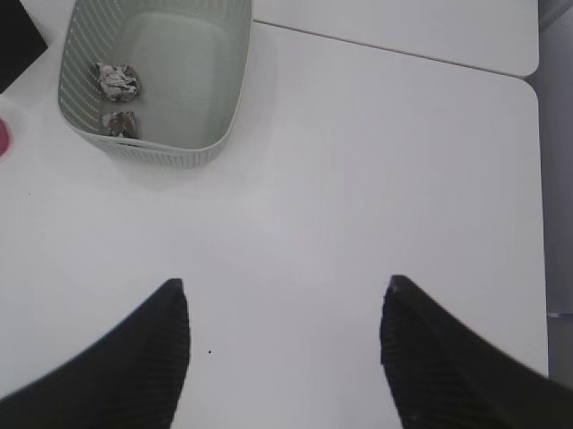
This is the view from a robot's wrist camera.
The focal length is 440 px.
In the direction the gripper is pointing, how far off is the basket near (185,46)? Round it.
Approx. 43 cm
Can you see if the basket is left of the fingertips?
Yes
how about the basket, up or down from the gripper axis in the gripper cam?
Up
